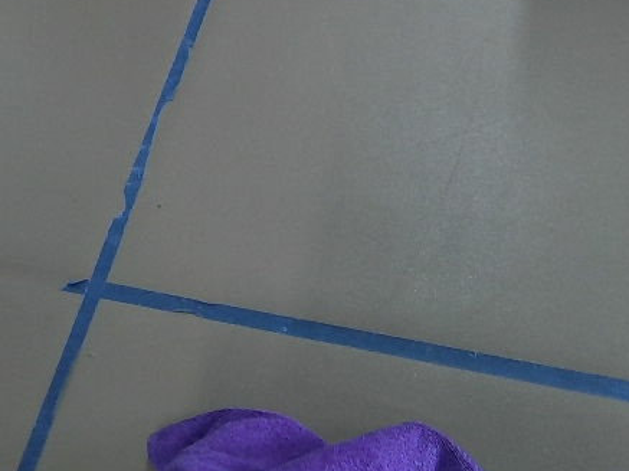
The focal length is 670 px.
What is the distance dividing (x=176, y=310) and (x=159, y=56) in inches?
7.13

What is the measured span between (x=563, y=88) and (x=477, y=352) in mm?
171

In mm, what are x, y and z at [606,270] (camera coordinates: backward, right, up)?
(-353, 151, -18)

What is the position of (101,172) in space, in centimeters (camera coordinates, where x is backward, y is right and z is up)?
(-40.7, -13.2, 3.9)

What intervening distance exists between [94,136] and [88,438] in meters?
0.190

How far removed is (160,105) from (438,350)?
231 millimetres

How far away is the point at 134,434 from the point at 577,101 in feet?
1.020

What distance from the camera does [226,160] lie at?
40.3 cm

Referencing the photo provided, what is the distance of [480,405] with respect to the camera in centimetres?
32.9

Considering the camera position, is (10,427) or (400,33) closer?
(10,427)

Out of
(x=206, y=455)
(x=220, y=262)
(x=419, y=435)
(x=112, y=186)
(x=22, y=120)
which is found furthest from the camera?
(x=22, y=120)

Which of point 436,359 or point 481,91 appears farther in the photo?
point 481,91

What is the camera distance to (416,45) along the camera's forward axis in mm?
427

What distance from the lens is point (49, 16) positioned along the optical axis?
0.468 meters

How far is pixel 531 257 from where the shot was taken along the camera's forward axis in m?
0.360

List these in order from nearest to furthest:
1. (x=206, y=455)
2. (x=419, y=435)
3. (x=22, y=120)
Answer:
(x=206, y=455)
(x=419, y=435)
(x=22, y=120)

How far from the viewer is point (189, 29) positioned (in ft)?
1.478

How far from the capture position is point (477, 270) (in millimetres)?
359

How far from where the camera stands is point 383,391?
1.103 feet

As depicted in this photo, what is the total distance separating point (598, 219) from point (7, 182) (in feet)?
1.143

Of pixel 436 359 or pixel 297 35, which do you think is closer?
pixel 436 359

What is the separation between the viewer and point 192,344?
355mm

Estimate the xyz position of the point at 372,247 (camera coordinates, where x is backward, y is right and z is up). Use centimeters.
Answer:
(-37.0, 3.2, -0.6)
